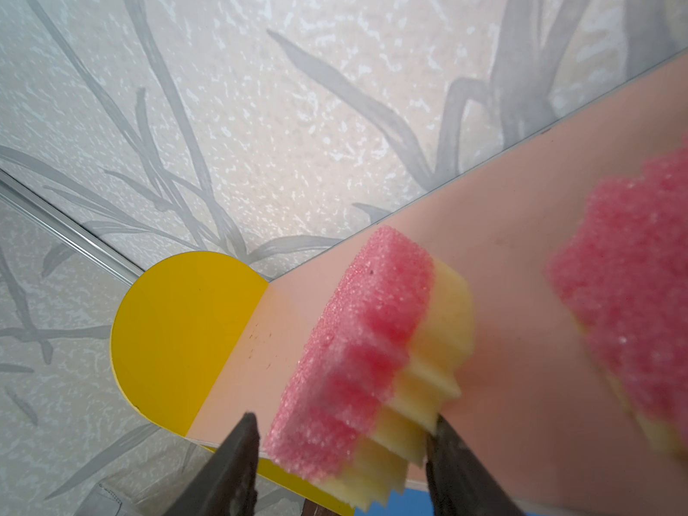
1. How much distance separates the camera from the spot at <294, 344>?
0.266 m
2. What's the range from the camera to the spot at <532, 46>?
0.210 m
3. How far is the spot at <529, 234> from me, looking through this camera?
0.158 m
